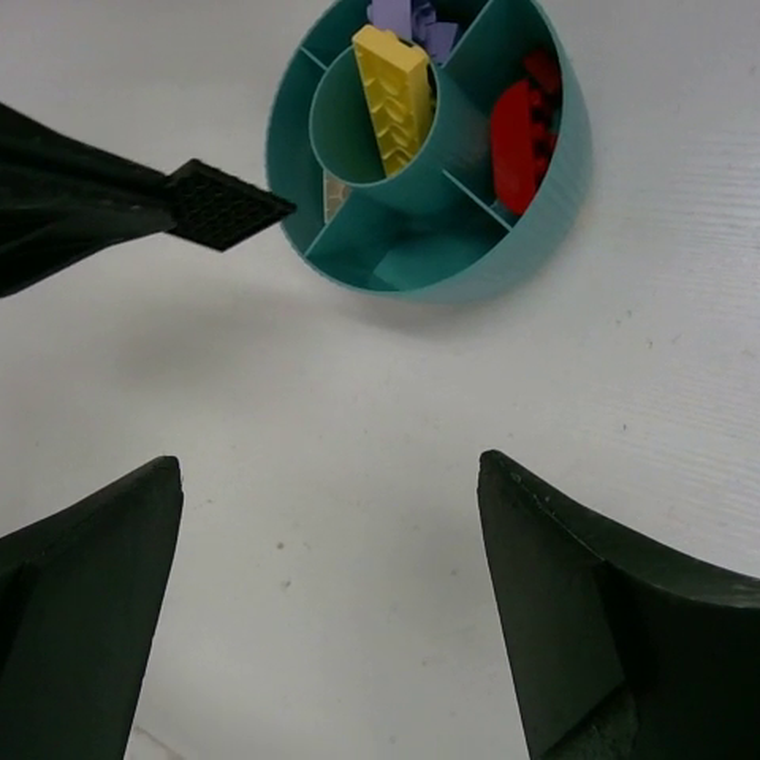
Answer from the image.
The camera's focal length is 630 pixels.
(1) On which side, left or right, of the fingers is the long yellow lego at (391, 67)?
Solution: Right
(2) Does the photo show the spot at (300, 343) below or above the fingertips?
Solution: Above
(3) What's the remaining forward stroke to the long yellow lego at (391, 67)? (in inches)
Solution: Roughly 6.6in
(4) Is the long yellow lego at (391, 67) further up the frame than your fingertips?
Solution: Yes
